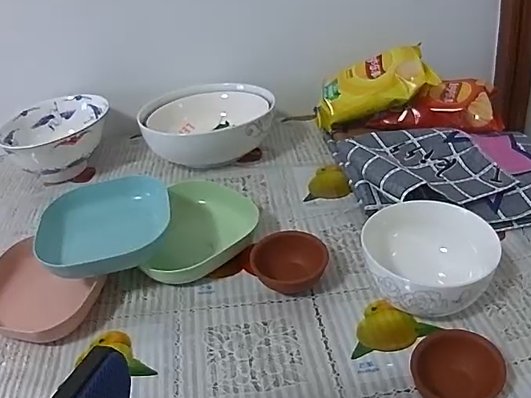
How about the white bowl at (433, 254), does it exceed 20 cm across?
No
Nearer to camera: the brown dish at (459, 367), or the green plate?
The brown dish
